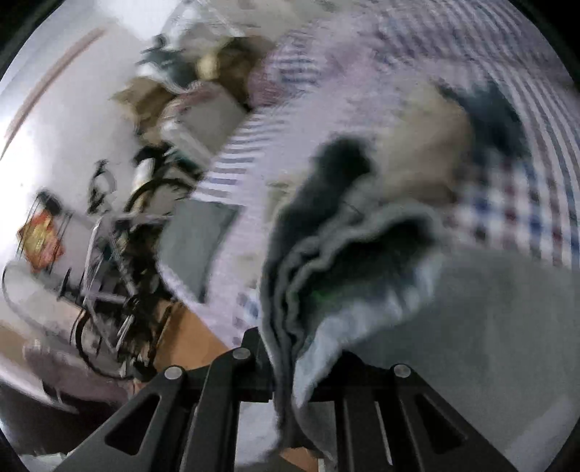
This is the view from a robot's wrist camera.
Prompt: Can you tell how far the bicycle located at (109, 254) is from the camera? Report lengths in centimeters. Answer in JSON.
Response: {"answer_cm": 130.8}

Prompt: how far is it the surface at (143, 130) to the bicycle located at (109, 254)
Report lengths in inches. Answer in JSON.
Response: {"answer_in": 37.7}

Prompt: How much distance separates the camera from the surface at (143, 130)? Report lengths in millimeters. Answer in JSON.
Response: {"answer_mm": 1183}

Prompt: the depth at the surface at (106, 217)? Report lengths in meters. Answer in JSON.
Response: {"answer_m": 1.089}

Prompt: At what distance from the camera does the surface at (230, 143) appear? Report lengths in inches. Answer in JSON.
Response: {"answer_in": 36.9}

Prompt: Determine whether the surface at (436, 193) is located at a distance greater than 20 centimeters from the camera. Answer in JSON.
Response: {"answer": true}

